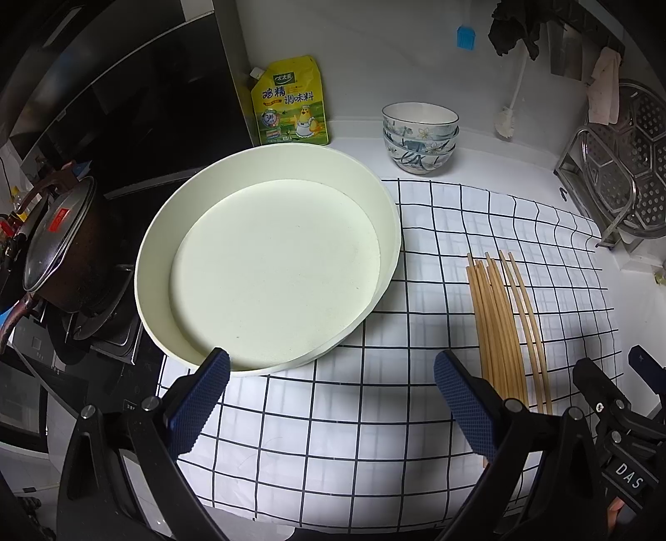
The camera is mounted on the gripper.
The camera is separated from pixel column 480, row 106 by 33.5 cm.
When pixel column 279, row 132 and pixel column 226, row 87 are compared by distance to the camera, the closer is pixel column 226, row 87.
In camera coordinates, pixel column 398, row 327 has a depth of 25.9 cm.
The distance between the camera and pixel column 204, row 87 comes out to 27.3 cm.
Looking through the camera, pixel column 443, row 194 is about 32.7 cm away.
The direct distance between pixel column 226, row 87 and pixel column 279, row 132 works out to 13.7 cm.
